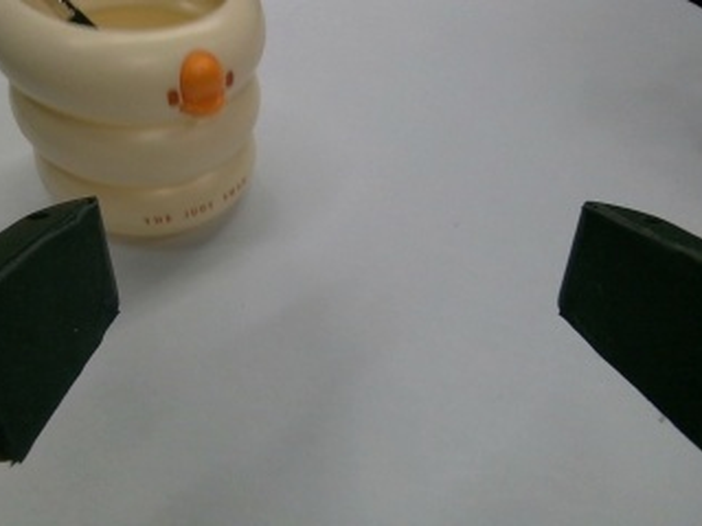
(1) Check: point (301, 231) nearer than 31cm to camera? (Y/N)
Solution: Y
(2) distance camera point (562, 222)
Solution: approx. 28.3cm
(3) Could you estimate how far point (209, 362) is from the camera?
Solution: approx. 18.6cm
